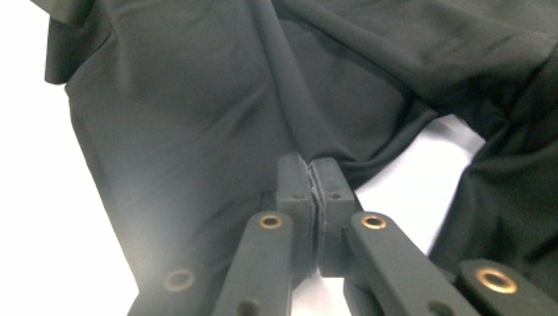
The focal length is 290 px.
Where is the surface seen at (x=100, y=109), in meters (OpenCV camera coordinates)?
(-0.087, -0.023, 0.140)

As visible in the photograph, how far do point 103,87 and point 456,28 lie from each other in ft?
0.53

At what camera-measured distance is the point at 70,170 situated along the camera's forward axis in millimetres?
130

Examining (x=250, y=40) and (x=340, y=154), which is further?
(x=250, y=40)

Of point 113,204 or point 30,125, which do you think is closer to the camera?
point 113,204

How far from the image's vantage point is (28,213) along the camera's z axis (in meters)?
0.13

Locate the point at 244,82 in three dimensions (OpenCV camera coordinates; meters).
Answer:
(-0.017, -0.037, 0.142)

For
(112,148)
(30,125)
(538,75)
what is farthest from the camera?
(30,125)

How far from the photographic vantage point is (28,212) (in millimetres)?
131

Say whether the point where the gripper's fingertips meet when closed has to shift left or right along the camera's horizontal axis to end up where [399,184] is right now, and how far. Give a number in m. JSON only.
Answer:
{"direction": "right", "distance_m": 0.042}

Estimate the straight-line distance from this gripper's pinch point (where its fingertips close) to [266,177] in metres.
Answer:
0.01

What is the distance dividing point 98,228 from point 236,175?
0.211ft

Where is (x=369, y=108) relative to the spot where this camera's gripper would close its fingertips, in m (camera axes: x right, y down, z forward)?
(0.028, -0.027, 0.004)

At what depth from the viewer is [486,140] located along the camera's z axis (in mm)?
117

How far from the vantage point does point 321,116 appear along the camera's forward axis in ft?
0.39

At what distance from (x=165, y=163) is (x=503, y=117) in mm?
134

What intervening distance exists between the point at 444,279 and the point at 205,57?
14.3cm

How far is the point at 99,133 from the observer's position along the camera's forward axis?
0.13 m

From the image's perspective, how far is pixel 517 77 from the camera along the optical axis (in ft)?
0.31

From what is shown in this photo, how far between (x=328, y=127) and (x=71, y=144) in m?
0.12

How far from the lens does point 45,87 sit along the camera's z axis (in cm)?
16.8

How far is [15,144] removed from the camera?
0.496ft

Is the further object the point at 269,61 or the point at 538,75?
the point at 269,61

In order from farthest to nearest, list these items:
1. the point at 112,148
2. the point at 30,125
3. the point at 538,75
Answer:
the point at 30,125 > the point at 112,148 > the point at 538,75

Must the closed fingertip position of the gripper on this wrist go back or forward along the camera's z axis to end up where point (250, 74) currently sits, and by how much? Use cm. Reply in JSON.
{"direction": "forward", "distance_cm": 3.3}

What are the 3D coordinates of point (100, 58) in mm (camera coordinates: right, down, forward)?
(-99, -55, 158)

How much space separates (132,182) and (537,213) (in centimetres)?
14.5
